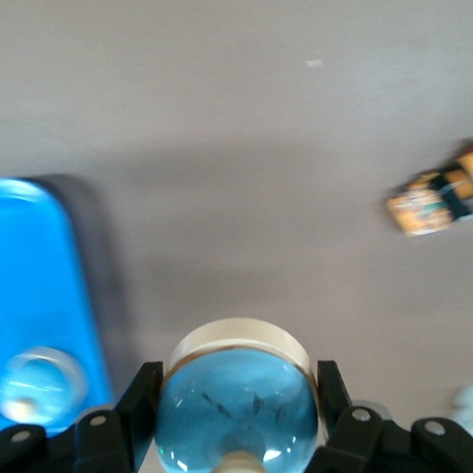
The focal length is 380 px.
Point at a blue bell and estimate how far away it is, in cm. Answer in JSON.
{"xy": [235, 418], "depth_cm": 11.9}
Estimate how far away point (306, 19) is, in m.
0.250
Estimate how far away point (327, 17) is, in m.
0.249
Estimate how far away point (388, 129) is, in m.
0.266
